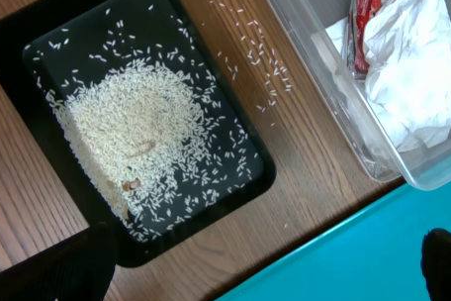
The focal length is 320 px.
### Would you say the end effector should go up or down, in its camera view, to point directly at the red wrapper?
up

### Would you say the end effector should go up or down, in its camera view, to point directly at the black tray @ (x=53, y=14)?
up

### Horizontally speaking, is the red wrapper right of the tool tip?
yes

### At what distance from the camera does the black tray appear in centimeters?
around 32.8 centimeters

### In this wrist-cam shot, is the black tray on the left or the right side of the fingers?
left

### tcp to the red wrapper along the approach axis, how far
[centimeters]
around 29.6 centimeters

